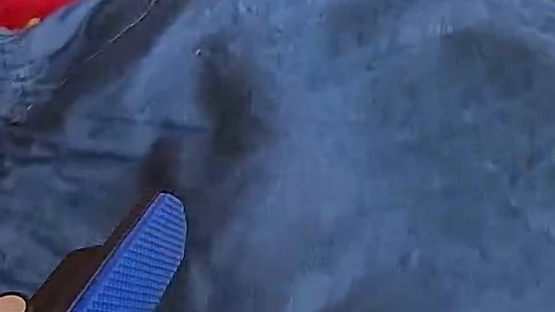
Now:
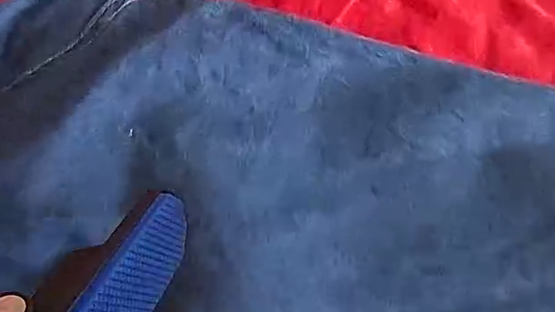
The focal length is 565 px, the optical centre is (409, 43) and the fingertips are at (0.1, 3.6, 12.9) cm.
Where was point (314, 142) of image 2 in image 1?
[324, 42]
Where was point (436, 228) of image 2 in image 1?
[415, 83]
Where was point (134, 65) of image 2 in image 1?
[194, 10]
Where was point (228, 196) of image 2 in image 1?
[271, 78]
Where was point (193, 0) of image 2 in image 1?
out of view
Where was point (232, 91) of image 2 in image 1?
[263, 18]
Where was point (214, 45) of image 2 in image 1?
out of view
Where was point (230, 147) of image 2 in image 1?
[268, 50]
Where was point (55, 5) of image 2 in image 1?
out of view
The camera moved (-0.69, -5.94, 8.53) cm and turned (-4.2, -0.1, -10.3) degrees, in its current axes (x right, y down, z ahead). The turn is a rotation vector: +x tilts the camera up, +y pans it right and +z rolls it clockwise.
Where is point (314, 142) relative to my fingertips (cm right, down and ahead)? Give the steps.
In image 1: (324, 42)
Lens distortion: small
Corrected for the turn = (324, 42) rotated by (4.2, 0.1, 10.3) degrees = (330, -14)
Disparity in y = -14 - 142 = -156 px
Pixels from centre = -14 - 43 = -57 px
Depth = (focal length · move down - pixels from centre · move ahead) / disparity = (565 · (-5.94) - (-57) · 8.53) / (-156) = (-3356.1 - (-486.21)) / (-156) = -2869.89 / (-156) = 18.4 cm
Right of the camera = (x - centre x) · depth / focal length = (314 - 409) · 18.4 / 565 = -3.1 cm
Down from the camera = (y - centre y) · depth / focal length = (142 - 43) · 18.4 / 565 = 3.2 cm
Offset = (right, down, depth) - fingertips = (-3.1, 3.2, 18.4) - (0.1, 3.6, 12.9) = (-3.2, -0.4, 5.5) cm
If I closed now, would that point be between the fingertips? no
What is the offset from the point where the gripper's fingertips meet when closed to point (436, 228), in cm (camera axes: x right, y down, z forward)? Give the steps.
In image 1: (415, 83)
Lens distortion: small
Corrected for the turn = (415, 83) rotated by (4.2, 0.1, 10.3) degrees = (412, 42)
Disparity in y = 42 - 228 = -186 px
Pixels from centre = 42 - 43 = -1 px
Depth = (focal length · move down - pixels from centre · move ahead) / disparity = (565 · (-5.94) - (-1) · 8.53) / (-186) = (-3356.1 - (-8.53)) / (-186) = -3347.57 / (-186) = 18.0 cm
Right of the camera ≈ 0.9 cm
Down from the camera ≈ 6.2 cm
Offset = (right, down, depth) - fingertips = (0.9, 6.2, 18.0) - (0.1, 3.6, 12.9) = (0.8, 2.6, 5.1) cm
If I closed now, would that point be between the fingertips? no
